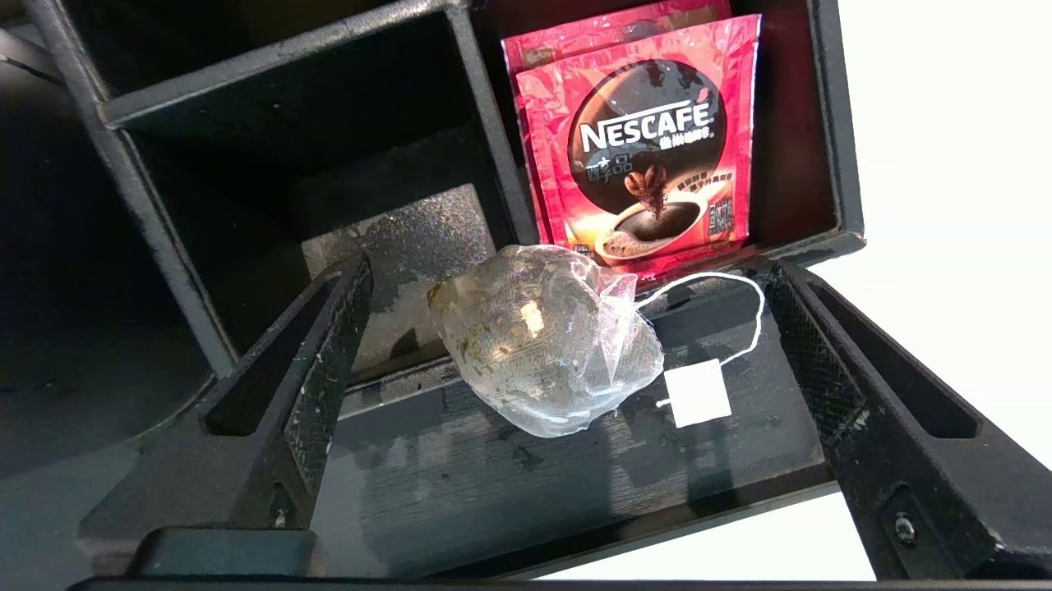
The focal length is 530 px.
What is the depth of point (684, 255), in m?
0.177
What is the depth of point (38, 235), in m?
0.116
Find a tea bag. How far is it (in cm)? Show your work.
Location: (549, 339)
Opposite edges: (506, 248), (598, 416)
Span in the image = √((598 − 506)² + (416 − 248)²) = 192 px
Physical span ≈ 4.3 cm
Distance from the camera = focal length × physical span / span in the image = 530 × 4.3 / 192 = 11.9 cm
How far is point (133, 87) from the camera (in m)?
0.121
